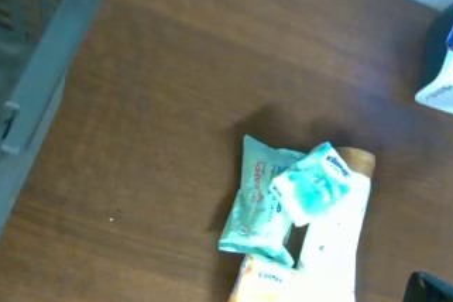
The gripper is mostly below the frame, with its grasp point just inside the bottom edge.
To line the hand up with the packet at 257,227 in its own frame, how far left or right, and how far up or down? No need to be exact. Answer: Right by 0.08 m, down by 0.21 m.
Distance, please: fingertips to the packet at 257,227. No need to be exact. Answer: 0.38 m.
